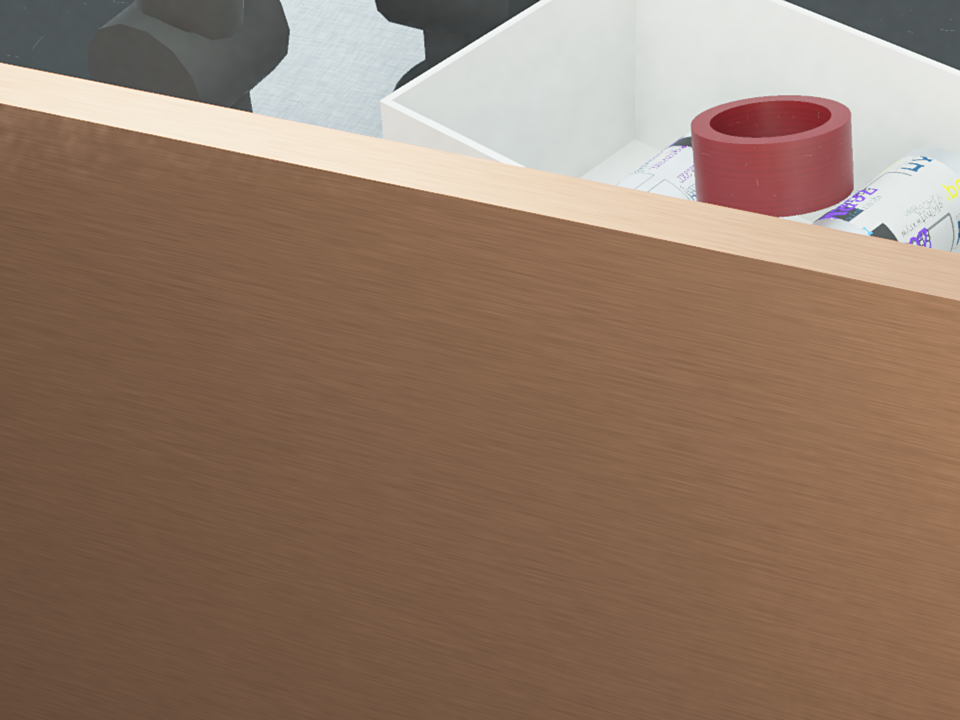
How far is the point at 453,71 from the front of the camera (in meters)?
1.264

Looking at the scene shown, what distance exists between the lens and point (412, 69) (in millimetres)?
1500

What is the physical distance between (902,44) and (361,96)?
1.593 m

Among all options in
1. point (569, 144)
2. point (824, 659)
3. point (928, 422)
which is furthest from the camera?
point (569, 144)

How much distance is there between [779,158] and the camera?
45.29 inches

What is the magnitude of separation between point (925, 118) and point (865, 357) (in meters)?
0.760

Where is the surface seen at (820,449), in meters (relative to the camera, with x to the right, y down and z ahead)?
(0.102, 0.027, 0.567)

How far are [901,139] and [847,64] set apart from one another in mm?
62

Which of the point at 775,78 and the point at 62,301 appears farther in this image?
the point at 775,78

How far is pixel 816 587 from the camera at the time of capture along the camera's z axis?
606 millimetres

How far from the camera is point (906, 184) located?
1.175 metres

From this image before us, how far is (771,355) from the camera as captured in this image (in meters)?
0.550

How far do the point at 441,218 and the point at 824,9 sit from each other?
2.555 metres

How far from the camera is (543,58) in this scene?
52.52 inches

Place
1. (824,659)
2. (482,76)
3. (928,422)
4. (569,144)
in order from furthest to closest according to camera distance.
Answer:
(569,144) > (482,76) > (824,659) > (928,422)

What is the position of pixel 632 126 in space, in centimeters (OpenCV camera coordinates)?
(11.7, -17.9, 146.0)

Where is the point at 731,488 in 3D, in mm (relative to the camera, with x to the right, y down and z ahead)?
(78, 40, 592)

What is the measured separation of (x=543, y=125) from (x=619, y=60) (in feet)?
0.283

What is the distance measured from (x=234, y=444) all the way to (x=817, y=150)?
58.4 centimetres

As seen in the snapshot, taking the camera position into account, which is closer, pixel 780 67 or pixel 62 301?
pixel 62 301

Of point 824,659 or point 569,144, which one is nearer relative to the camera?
point 824,659

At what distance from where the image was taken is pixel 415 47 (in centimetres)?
158.9

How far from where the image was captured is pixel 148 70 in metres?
1.284
